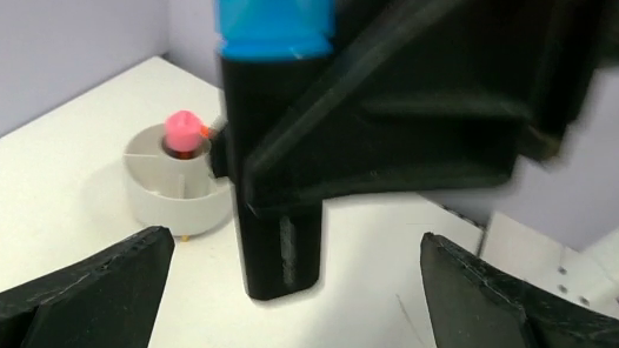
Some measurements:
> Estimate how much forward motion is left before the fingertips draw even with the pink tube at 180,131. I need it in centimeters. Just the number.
32.4
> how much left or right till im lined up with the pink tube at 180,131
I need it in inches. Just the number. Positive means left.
6.1
